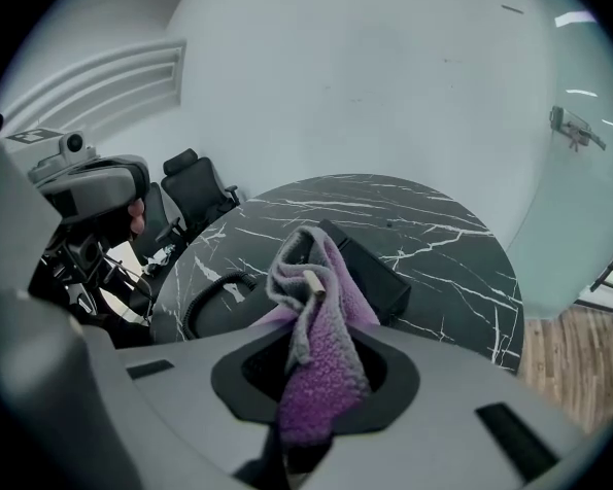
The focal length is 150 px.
Query: Find the distance between the cloth at column 330, row 371 and the phone at column 373, row 274. Tell me briefly.
Result: approx 7.9 centimetres
Query: How far would I have to move to get from the spot at column 395, row 253 to the spot at column 421, row 349 in a straight line? Answer in a sentence.
Result: The distance is about 20.9 centimetres.
Query: If you stretched a string from the spot at column 252, row 127 straight to the spot at column 429, row 215, how long would it be? Tell me briefly.
Result: ~108.2 centimetres
Query: What distance is the phone at column 373, row 274 from the camera at? Tell me briefly.
Result: Roughly 11.6 centimetres.
Query: I'm wondering how far the spot at column 388, row 220 is from the spot at column 273, row 222. Tell me briefly.
Result: 28.2 centimetres or so.
Query: Please tell me whether the spot at column 421, row 349 or the spot at column 252, row 127 is farther from the camera. Answer in a sentence.
Result: The spot at column 252, row 127 is farther.
Query: Work out how far the cloth at column 330, row 371 is from the camera's viewpoint. Answer in a sentence.
Result: The camera is 5.9 centimetres from the cloth at column 330, row 371.
